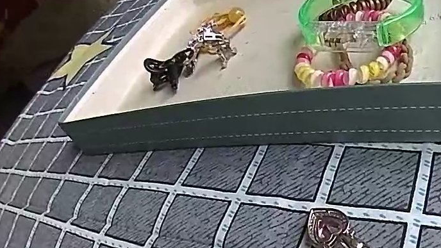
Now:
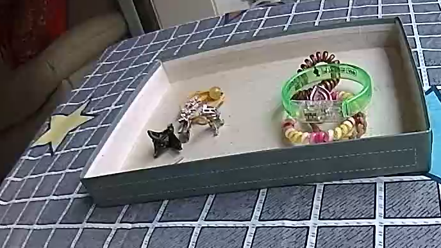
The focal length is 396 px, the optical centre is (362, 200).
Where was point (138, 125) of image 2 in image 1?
[146, 55]
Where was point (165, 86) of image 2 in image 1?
[188, 10]
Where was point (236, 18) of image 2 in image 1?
out of view
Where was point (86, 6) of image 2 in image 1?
out of view
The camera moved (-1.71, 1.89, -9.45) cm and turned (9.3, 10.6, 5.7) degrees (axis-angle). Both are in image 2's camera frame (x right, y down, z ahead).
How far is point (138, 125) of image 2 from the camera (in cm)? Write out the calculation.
In image 1: (146, 55)
Lens distortion: too large to triangulate
Estimated depth ~ 36.3 cm
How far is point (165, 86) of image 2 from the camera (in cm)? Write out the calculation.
In image 1: (188, 10)
Lens distortion: too large to triangulate
Estimated depth ~ 42.0 cm
